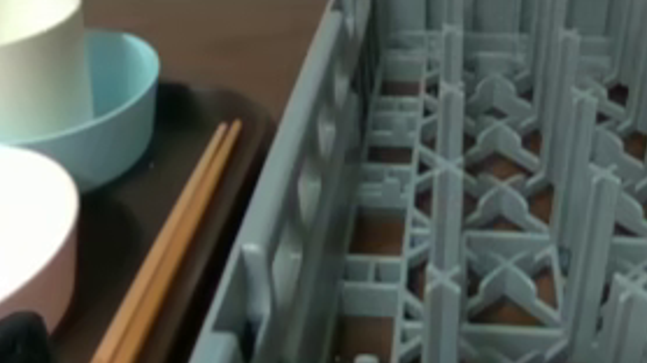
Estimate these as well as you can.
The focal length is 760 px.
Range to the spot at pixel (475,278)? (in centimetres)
About 32.9 centimetres
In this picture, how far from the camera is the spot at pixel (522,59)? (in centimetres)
About 45.4 centimetres
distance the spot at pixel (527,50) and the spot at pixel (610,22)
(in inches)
About 2.2 inches
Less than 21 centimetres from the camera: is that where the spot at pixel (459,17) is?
No
